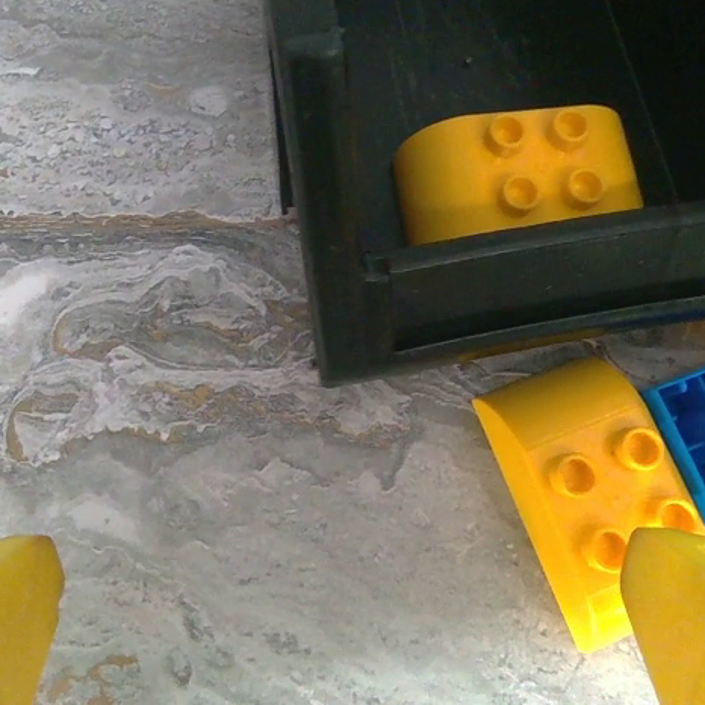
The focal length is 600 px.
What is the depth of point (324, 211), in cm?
10.2
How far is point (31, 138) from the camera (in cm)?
16.3
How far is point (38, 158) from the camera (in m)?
0.162
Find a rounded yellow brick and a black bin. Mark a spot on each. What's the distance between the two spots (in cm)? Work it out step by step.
Rounded yellow brick: at (519, 168), depth ~ 14.3 cm
Black bin: at (339, 204), depth ~ 10.2 cm
Offset in the image plane ~ 4.8 cm
Depth offset = 14.3 - 10.2 = 4.1 cm
Straight-line distance = sqrt(offset in the image plane**2 + depth offset**2) = sqrt(4.8**2 + 4.1**2) = 6.3 cm
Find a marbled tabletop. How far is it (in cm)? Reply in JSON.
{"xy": [67, 359], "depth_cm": 14.9}
